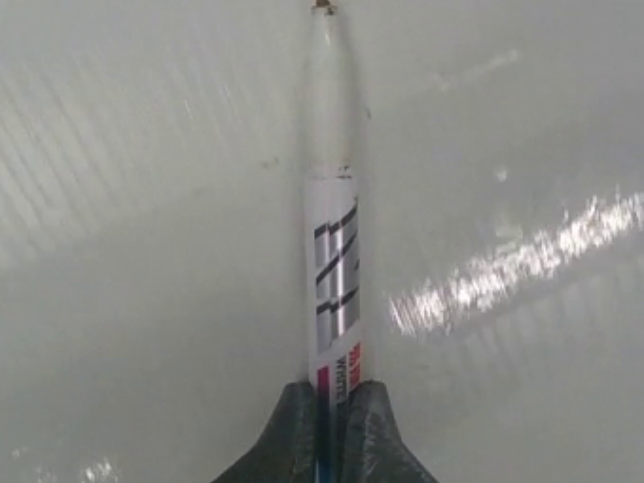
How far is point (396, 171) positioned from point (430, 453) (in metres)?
0.06

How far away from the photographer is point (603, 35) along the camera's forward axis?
0.14 m

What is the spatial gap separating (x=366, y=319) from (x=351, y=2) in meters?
0.06

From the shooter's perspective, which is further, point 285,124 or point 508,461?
point 508,461

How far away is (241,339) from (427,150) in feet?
0.17

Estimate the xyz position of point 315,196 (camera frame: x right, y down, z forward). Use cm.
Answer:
(-0.1, -0.8, 13.5)

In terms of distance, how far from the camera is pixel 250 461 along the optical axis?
0.10 metres

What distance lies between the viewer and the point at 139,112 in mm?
134

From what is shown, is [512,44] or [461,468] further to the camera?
[461,468]

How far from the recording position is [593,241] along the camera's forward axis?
0.15m

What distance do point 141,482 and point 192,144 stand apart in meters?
0.07

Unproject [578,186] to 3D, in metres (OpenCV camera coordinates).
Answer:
(0.051, -0.011, 0.144)

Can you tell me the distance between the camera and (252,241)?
0.14 meters

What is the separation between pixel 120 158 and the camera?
0.14 m

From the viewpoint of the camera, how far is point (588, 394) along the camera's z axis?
0.16 metres

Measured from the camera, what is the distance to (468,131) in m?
0.14

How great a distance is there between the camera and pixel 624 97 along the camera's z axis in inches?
5.54

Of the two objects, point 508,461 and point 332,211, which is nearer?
point 332,211

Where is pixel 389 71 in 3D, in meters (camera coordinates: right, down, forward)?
(0.013, -0.031, 0.136)

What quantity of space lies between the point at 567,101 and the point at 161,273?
0.276 ft

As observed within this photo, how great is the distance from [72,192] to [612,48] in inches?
4.10
